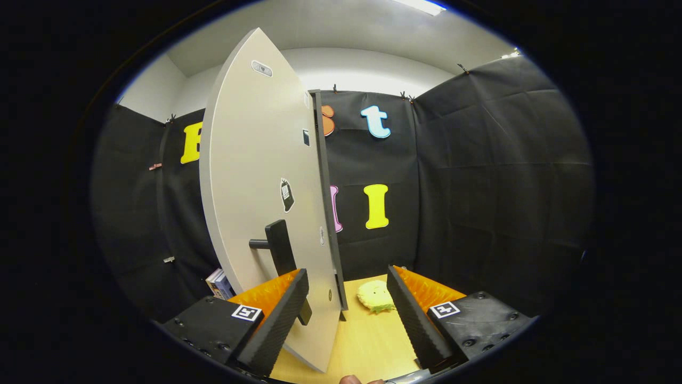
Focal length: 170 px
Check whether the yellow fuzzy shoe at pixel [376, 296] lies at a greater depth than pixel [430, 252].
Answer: no
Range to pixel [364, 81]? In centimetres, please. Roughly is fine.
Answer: The depth is 100 cm.
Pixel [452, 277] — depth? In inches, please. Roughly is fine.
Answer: The camera is 33 in from pixel [452, 277].
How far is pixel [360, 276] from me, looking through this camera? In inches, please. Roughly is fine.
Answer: That's 43 in.
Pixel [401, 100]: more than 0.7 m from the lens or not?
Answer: yes
